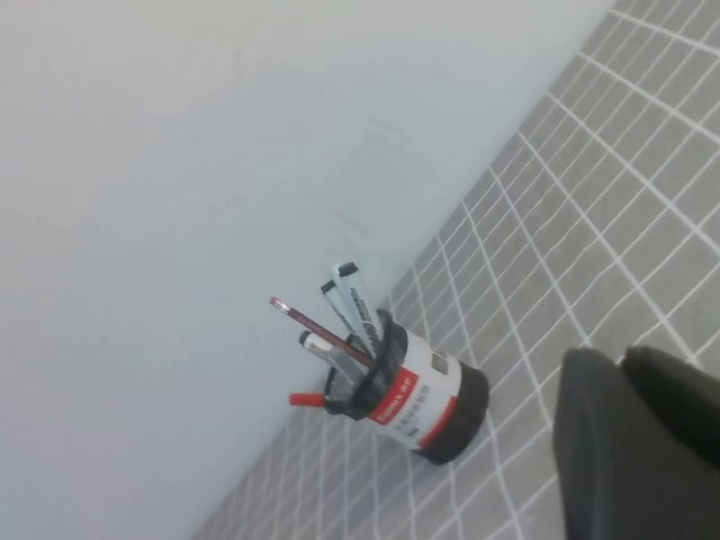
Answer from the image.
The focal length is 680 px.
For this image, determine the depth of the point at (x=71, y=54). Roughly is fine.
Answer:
About 69 cm
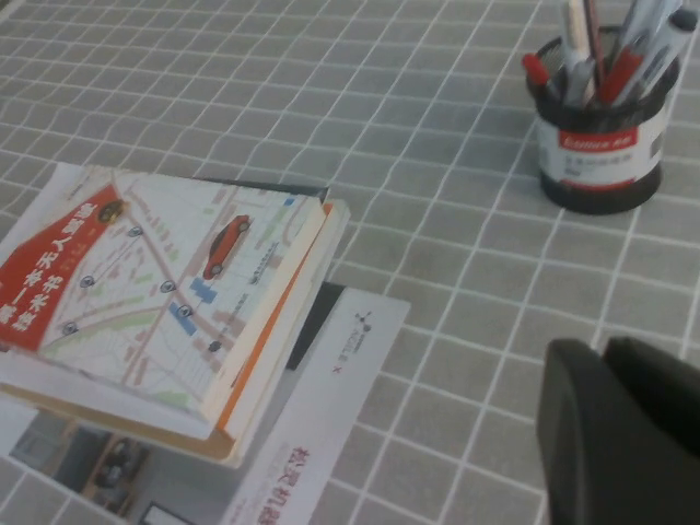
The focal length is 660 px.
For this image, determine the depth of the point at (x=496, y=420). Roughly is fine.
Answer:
About 40 cm
